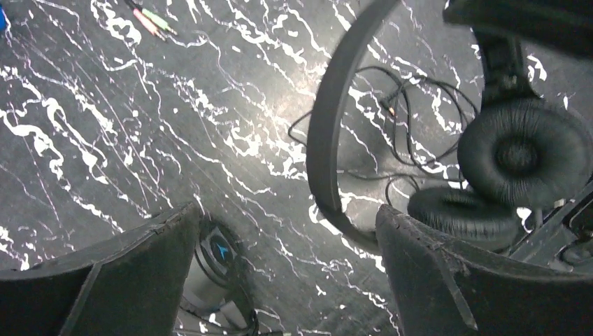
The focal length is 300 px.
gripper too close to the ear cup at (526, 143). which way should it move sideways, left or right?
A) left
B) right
A) left
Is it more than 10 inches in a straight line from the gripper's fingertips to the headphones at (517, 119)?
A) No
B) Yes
A) No
